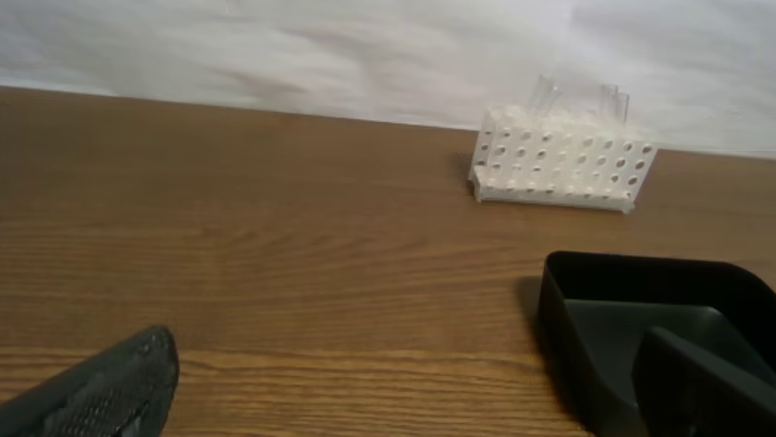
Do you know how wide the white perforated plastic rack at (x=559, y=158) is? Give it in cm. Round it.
10 cm
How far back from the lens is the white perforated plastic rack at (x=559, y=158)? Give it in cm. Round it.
48 cm
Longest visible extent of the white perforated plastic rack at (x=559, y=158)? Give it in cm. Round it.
18 cm
